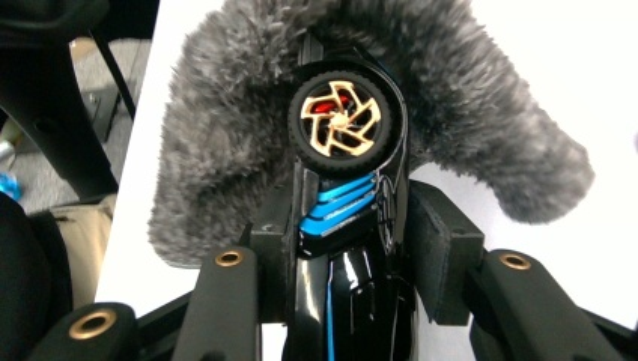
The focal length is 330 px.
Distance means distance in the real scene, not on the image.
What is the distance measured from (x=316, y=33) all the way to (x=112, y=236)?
0.16 m

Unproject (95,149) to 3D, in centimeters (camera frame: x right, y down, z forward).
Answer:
(-28.9, -4.0, 42.2)

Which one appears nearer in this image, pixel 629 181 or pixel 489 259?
pixel 489 259

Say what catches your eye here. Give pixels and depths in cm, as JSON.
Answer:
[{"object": "black toy car", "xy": [349, 226], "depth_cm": 7.7}, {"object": "gold-spoked wheel", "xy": [342, 119], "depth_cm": 8.0}]

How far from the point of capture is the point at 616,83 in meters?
0.23

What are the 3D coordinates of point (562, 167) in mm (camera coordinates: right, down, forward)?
(73, -4, 97)

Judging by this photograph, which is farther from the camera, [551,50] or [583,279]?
[551,50]

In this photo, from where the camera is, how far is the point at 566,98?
0.746ft

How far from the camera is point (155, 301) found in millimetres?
156

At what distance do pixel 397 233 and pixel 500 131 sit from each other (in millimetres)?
52

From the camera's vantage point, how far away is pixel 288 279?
7.3cm

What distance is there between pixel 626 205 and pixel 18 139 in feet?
5.34

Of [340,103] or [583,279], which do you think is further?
[583,279]

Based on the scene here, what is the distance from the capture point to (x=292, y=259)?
7.5cm

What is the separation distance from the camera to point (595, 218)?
0.567ft

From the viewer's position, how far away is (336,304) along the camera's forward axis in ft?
0.25

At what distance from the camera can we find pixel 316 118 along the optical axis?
0.260 ft
